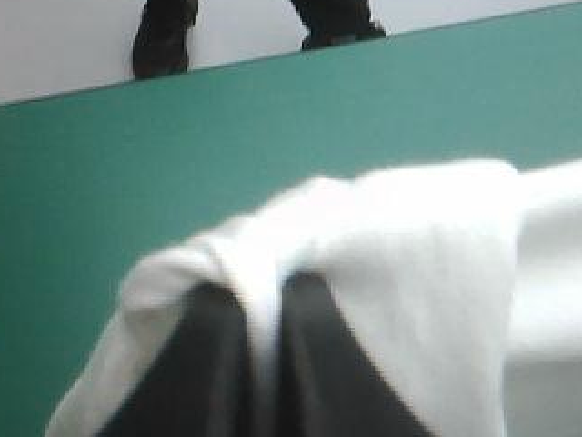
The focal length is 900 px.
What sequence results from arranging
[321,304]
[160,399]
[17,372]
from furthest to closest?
[17,372] > [321,304] > [160,399]

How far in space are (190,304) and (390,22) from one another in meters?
1.772

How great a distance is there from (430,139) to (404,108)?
32 millimetres

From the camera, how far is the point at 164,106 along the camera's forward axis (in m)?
0.648

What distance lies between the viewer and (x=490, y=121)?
65.1 cm

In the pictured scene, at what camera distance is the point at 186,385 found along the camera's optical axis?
0.090 m

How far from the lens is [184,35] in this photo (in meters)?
1.790

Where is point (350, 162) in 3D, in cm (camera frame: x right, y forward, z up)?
(4.1, 62.5, 3.9)

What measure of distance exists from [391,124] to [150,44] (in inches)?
47.56

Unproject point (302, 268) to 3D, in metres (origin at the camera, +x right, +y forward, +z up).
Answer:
(0.001, 0.116, -0.006)

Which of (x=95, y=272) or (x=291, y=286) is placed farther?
(x=95, y=272)

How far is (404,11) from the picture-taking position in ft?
6.026

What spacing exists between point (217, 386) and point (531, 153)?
22.72 inches

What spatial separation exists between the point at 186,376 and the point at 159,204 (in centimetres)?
51.7

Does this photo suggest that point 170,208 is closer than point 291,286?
No

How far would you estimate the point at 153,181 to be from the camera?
61.3cm

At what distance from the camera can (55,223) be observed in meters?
0.592

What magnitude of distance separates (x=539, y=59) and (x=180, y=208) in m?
0.300

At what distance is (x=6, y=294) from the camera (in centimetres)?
56.4

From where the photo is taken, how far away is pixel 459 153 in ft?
2.078

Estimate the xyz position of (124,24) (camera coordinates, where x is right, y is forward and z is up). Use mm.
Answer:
(-356, 1878, 413)

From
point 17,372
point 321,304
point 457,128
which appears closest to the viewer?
point 321,304
